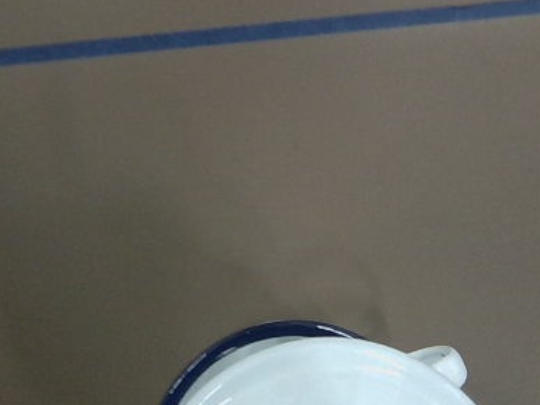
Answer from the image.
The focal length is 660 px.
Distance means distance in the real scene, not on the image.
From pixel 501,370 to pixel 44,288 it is twenty-five centimetres.
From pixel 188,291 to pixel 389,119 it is fourteen centimetres.
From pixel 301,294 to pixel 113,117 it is fourteen centimetres.
